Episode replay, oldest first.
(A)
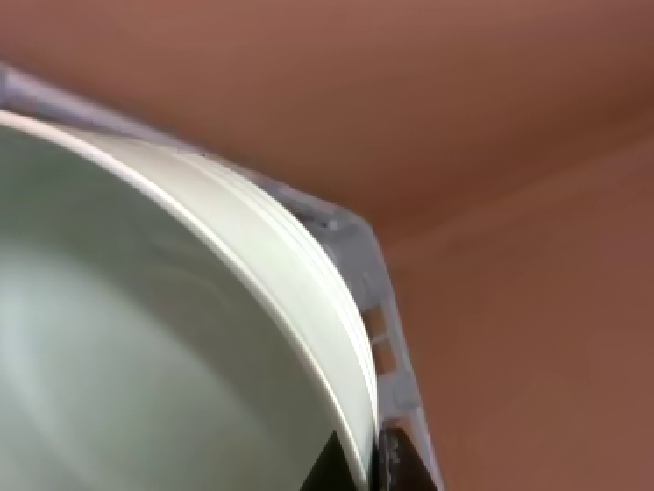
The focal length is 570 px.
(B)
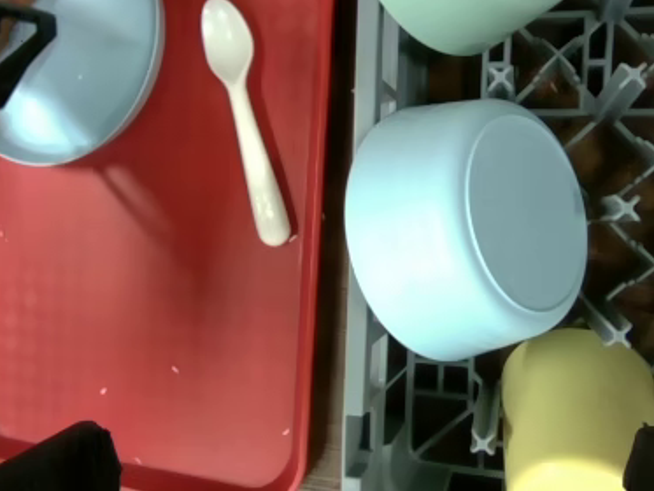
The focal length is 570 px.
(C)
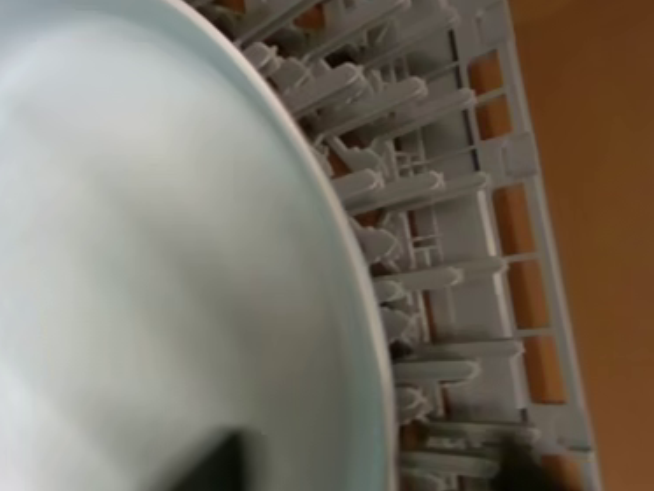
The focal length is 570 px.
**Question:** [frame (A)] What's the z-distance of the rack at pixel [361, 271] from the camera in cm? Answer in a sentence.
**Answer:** The depth is 49.4 centimetres.

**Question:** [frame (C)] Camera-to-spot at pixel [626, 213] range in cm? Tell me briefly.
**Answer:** Somewhere near 46.7 centimetres.

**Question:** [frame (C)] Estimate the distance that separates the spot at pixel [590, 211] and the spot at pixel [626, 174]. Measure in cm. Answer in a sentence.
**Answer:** The distance is about 4.3 centimetres.

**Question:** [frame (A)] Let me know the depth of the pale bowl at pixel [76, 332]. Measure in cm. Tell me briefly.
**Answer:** Roughly 12.8 centimetres.

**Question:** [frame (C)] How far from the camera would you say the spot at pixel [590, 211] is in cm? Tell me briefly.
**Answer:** Somewhere near 48.7 centimetres.

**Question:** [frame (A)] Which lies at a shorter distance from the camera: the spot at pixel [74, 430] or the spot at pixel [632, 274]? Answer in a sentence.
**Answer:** The spot at pixel [74, 430] is nearer.

